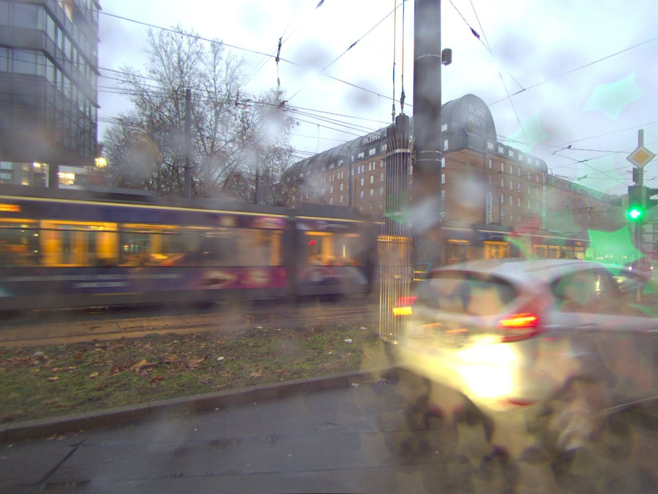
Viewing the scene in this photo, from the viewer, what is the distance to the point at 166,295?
38.9 feet

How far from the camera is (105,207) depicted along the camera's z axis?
1106cm

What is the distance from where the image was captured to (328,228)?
48.4 ft

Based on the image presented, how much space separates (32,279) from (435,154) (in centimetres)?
1011

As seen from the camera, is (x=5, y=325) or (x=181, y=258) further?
(x=181, y=258)

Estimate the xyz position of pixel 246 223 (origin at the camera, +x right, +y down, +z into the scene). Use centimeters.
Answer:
(-272, -74, 1332)

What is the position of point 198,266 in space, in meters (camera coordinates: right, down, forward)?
(-4.02, 0.58, 12.37)

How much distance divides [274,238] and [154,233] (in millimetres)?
3907

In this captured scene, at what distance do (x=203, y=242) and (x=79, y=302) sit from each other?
3.66m

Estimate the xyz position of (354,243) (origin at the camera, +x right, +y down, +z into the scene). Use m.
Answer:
(0.40, -0.06, 6.38)

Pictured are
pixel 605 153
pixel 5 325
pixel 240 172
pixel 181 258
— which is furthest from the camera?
pixel 240 172

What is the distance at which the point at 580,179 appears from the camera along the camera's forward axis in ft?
35.5

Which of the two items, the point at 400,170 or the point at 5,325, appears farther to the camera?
the point at 5,325

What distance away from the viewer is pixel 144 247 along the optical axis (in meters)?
11.6

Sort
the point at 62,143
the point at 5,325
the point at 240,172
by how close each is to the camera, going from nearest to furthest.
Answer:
the point at 5,325 → the point at 62,143 → the point at 240,172

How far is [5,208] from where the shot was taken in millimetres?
9899

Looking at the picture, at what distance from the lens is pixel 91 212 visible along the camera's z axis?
1086 centimetres

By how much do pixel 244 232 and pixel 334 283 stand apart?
402cm

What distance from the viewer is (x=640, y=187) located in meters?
28.1

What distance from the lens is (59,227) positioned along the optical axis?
34.4 feet

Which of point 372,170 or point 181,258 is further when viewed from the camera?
point 181,258

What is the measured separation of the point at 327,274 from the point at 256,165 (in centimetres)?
2608

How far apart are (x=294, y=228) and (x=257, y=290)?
246 centimetres
